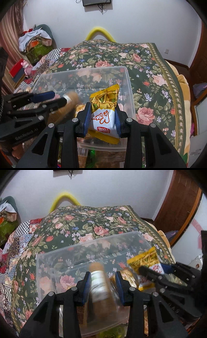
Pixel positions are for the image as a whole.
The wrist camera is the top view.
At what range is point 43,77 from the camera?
7.98 inches

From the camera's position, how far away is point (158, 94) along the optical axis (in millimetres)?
184

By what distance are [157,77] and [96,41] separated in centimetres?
51.2

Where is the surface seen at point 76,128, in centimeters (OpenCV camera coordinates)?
(-2.4, 4.2, 6.8)

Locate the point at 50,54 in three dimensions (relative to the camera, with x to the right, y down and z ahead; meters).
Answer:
(-0.573, -0.356, 0.733)

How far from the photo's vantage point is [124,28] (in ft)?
3.129

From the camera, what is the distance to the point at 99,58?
30.7cm

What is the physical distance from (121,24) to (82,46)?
3.065 feet

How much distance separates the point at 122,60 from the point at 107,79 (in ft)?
0.564

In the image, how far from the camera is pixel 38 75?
593mm

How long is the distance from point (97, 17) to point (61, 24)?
2.085 ft

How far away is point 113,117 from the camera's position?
9.1 cm

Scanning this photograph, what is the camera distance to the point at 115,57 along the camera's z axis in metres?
0.334

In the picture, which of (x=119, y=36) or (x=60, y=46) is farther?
(x=60, y=46)

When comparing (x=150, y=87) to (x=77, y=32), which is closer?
(x=150, y=87)

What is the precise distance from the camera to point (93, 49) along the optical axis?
39.6 centimetres

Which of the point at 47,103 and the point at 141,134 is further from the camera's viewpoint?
the point at 47,103

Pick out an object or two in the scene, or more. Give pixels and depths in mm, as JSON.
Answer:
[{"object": "floral bedspread", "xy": [148, 72], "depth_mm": 246}]
